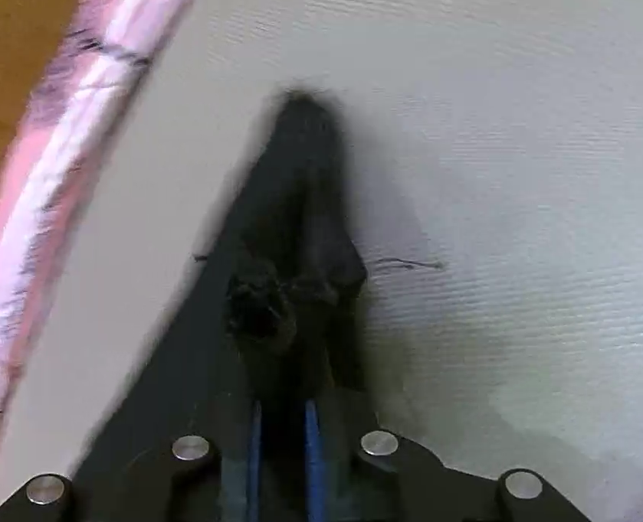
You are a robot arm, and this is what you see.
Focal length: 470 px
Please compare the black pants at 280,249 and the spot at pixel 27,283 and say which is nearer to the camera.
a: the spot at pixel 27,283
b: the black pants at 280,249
b

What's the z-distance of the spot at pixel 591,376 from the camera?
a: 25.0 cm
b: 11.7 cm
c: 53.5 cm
b

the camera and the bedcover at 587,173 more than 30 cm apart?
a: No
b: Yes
a

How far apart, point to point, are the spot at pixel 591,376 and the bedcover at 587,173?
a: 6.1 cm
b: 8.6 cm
a

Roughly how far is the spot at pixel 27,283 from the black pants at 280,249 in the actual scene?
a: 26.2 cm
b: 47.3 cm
b

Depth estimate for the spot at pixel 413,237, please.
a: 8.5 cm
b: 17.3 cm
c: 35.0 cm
b

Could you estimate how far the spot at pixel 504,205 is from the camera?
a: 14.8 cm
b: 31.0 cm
a

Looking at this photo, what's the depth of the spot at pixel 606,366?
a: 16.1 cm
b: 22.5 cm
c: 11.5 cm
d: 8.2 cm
c

